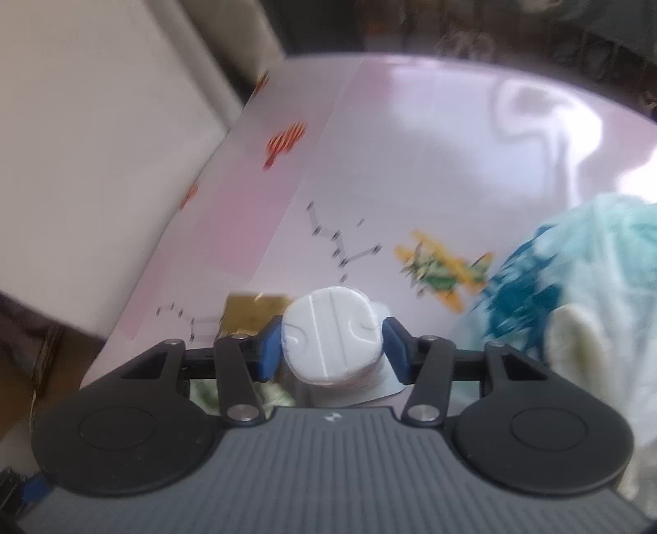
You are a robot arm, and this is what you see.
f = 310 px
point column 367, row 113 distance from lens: 30.8 centimeters
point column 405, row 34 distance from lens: 103.1 centimeters
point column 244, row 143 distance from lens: 34.2 centimeters
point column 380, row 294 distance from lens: 22.3 centimeters
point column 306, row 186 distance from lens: 28.5 centimeters
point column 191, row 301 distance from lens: 26.6 centimeters
